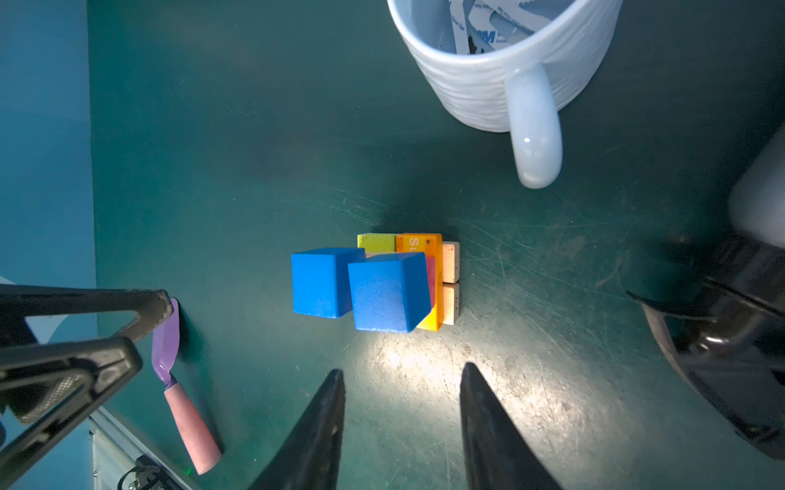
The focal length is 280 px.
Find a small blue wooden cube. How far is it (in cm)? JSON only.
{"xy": [388, 279], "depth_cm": 12.1}
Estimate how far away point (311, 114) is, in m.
0.249
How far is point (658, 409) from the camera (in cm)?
15.0
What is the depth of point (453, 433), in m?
0.203
